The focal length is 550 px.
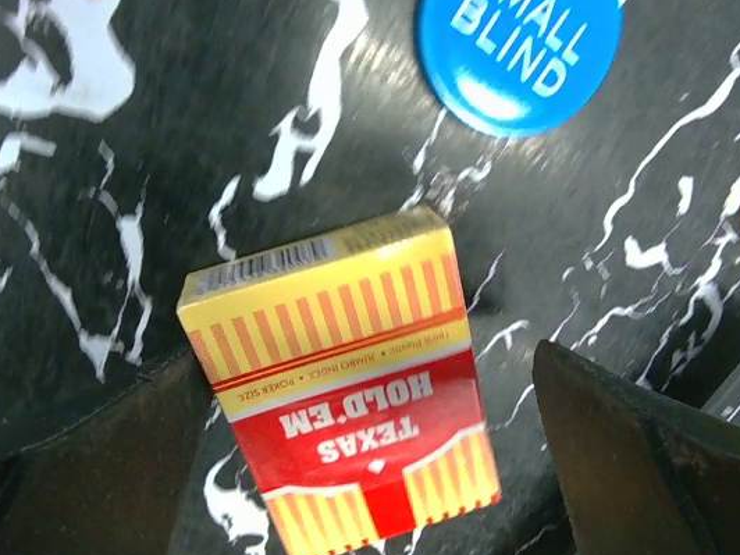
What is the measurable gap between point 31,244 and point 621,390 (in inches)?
5.41

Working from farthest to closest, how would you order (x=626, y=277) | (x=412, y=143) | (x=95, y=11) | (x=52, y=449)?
(x=626, y=277) → (x=412, y=143) → (x=95, y=11) → (x=52, y=449)

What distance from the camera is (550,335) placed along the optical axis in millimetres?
170

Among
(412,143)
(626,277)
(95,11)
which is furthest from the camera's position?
(626,277)

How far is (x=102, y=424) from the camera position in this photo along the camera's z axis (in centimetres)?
9.1

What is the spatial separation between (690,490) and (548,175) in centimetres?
9.5

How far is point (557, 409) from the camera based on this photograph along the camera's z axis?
131 mm

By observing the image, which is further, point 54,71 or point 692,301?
point 692,301

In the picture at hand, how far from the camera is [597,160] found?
0.15 m

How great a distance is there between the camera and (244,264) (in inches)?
5.45

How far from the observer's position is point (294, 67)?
0.13 meters

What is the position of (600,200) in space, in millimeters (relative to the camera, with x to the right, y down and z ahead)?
(66, -22, 155)

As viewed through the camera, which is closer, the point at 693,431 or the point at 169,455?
the point at 693,431

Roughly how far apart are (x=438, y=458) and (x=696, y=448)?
8.3 cm

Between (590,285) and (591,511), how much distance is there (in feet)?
0.25

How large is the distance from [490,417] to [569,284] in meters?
0.05

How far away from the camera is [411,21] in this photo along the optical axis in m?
0.13

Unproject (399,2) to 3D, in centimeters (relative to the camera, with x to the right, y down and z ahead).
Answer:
(0.7, -6.4, 12.7)

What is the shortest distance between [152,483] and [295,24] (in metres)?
0.10

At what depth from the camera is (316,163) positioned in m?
0.14

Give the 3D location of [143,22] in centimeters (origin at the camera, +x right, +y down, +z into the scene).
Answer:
(-4.9, -5.6, 12.0)

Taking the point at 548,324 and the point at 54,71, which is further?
the point at 548,324

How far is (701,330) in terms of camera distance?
179 millimetres
